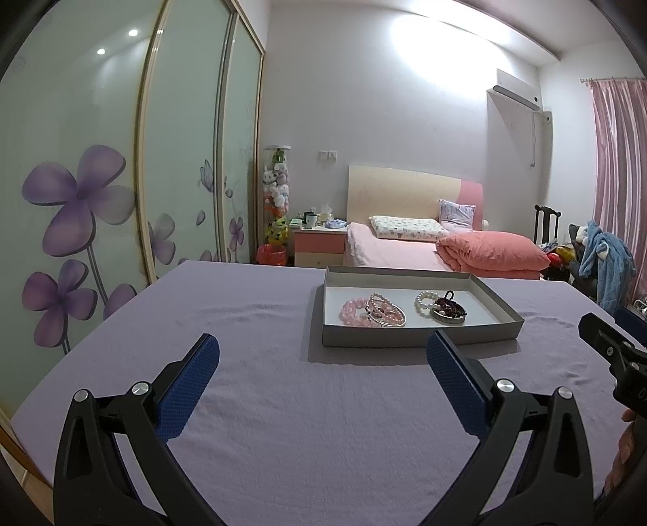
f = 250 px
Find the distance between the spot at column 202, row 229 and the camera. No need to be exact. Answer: 1.3 metres.
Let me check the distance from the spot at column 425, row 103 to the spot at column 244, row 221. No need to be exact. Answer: 2.1 metres.
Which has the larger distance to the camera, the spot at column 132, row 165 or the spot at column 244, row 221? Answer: The spot at column 244, row 221.
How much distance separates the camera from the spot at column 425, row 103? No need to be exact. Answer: 2.0 metres.
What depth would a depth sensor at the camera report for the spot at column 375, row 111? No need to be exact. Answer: 2.0 metres.
